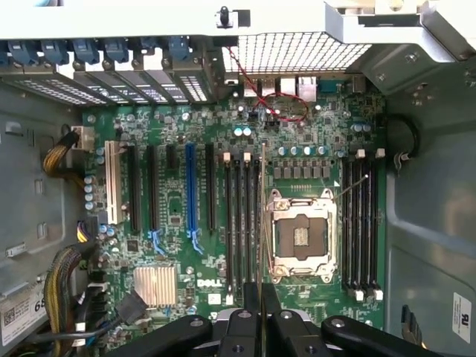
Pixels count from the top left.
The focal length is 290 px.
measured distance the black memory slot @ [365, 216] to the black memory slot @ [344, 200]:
2.8 cm
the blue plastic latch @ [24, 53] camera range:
19.1 cm
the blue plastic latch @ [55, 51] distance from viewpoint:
18.9 cm
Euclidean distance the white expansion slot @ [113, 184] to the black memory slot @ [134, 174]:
2.3 cm
